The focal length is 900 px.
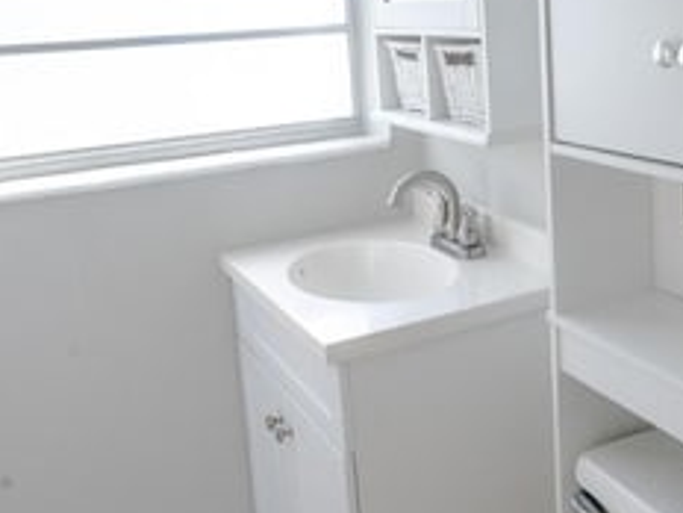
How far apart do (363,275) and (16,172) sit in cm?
79

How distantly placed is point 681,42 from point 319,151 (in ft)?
4.01

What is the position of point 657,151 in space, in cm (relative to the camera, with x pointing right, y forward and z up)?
(41, 112, 14)

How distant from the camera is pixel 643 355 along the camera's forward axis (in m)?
1.23

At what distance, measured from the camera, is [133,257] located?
205cm

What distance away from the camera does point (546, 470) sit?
1721 mm

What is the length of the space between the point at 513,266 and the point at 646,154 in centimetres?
71

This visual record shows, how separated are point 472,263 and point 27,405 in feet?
3.18

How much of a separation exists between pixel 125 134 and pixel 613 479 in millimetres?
1387

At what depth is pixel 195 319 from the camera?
2.11 metres

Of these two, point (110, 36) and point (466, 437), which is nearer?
point (466, 437)

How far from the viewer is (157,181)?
2024mm

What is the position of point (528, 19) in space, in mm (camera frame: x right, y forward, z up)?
(352, 1624, 445)

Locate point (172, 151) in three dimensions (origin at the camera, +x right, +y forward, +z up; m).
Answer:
(-0.38, 2.18, 0.25)

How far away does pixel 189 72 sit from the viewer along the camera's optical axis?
2.20 metres

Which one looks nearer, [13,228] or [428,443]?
[428,443]

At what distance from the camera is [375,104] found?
88.9 inches

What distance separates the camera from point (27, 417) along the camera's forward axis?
203 cm

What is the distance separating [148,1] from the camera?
2.13 metres

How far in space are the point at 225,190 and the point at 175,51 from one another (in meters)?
0.37

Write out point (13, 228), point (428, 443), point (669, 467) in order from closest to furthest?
point (669, 467)
point (428, 443)
point (13, 228)

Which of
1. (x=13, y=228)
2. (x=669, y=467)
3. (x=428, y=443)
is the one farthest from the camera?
(x=13, y=228)
